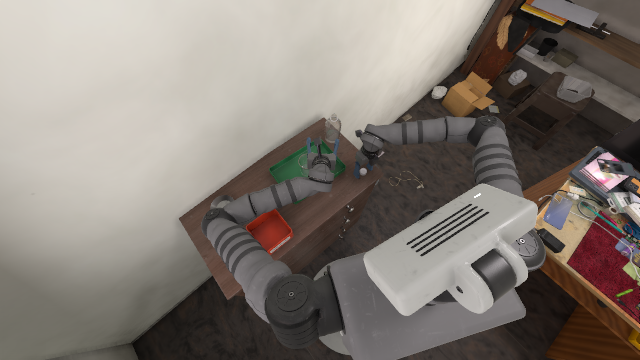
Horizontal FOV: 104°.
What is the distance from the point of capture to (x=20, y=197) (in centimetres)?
57.1

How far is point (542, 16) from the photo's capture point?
1.796 meters

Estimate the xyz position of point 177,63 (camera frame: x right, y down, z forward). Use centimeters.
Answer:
(-34.9, -28.5, 61.6)

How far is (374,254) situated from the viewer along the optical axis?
319 millimetres

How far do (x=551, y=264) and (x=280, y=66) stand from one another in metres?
1.464

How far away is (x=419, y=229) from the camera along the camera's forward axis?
331 mm

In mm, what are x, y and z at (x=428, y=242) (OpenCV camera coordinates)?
(133, 77, 309)

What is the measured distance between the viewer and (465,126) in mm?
756

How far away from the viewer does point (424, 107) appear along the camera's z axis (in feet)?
7.704

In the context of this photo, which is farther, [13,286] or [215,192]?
[215,192]

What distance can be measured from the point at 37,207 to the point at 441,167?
7.303 ft

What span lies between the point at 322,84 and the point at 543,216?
111.1cm

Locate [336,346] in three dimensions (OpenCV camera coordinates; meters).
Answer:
(0.096, 0.970, 1.468)

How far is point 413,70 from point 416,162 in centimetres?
71.1

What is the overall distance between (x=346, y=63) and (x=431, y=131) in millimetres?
550

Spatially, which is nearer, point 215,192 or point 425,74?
point 215,192

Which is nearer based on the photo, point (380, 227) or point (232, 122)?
point (232, 122)

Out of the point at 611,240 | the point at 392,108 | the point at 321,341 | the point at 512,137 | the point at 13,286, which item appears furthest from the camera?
the point at 512,137

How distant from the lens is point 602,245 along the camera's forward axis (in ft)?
3.363

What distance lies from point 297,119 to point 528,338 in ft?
6.189

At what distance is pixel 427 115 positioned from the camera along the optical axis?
2.305m

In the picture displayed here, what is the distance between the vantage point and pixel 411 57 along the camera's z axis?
5.245 feet

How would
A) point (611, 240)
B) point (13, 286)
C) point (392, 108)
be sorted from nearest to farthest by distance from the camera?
point (13, 286)
point (611, 240)
point (392, 108)
